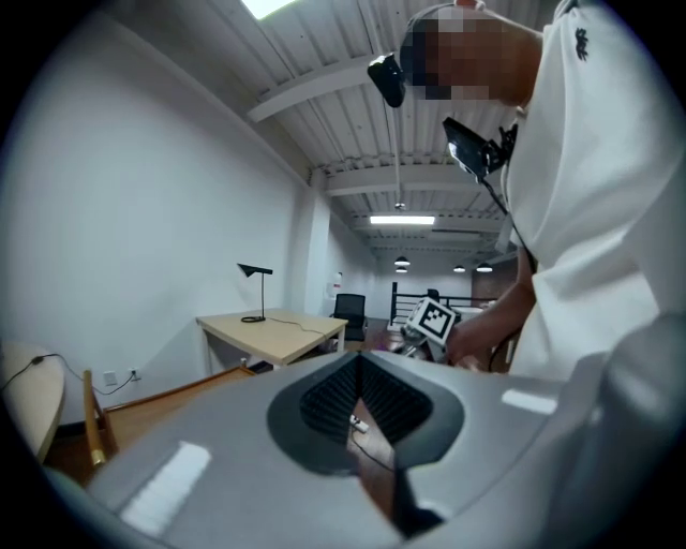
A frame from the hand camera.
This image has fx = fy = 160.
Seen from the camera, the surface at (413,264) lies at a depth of 5.24 m.
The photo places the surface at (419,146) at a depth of 1.59 m.
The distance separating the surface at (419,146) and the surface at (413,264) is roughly 4.10 m.
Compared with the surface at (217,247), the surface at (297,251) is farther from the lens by 0.99 m.
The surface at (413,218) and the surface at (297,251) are 1.92 m apart.
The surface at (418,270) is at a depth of 5.18 m.
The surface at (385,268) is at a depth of 5.48 m.
